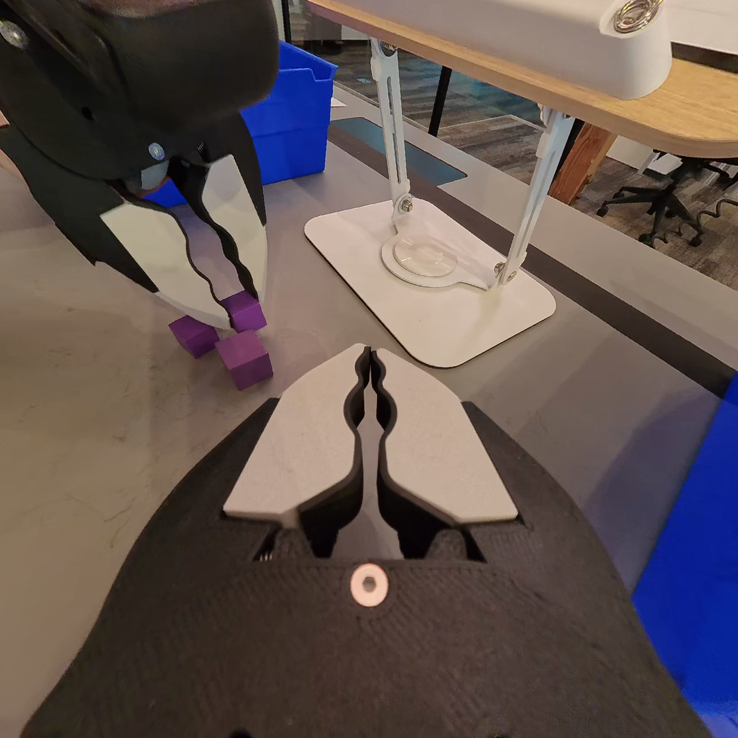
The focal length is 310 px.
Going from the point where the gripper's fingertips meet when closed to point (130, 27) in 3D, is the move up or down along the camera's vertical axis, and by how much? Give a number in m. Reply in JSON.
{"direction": "up", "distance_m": 0.055}

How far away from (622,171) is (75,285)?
13.245 feet

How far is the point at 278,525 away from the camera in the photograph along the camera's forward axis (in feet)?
0.207

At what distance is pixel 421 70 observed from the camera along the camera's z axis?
422.9 cm

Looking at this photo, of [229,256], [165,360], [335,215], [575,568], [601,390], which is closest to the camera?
[575,568]

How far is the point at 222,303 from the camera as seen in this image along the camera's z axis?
20.8 cm

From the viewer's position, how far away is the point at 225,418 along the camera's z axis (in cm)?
19.2

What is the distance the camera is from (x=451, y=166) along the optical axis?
0.462 m

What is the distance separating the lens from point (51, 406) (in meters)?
0.185

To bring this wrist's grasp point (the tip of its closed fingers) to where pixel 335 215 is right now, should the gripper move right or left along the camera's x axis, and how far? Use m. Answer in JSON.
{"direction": "left", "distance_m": 0.037}

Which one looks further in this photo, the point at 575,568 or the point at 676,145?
the point at 676,145

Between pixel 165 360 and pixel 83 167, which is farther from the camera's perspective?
pixel 165 360

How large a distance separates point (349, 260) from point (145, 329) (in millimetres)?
177

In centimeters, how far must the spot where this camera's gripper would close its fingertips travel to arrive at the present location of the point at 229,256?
11.7

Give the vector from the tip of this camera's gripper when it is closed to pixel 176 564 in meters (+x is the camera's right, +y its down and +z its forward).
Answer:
(-0.036, 0.043, -0.089)

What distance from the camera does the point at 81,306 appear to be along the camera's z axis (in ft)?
0.761

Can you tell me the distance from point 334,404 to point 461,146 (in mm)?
3446

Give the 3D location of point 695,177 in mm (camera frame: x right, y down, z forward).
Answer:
(3077, -1802, 2917)

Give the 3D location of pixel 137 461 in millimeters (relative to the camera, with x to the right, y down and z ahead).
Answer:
(-129, 51, 172)

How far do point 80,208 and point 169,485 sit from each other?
0.135 meters

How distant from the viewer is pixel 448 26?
0.502 ft

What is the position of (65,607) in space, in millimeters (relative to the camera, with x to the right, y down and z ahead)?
(-131, 103, 134)

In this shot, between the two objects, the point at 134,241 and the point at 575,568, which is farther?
the point at 134,241

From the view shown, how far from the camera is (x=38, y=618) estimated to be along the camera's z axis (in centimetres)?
13.1

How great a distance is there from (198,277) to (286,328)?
7.7cm

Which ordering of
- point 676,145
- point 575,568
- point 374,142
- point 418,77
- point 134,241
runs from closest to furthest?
point 575,568 < point 676,145 < point 134,241 < point 374,142 < point 418,77

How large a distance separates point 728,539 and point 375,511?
6.00 inches
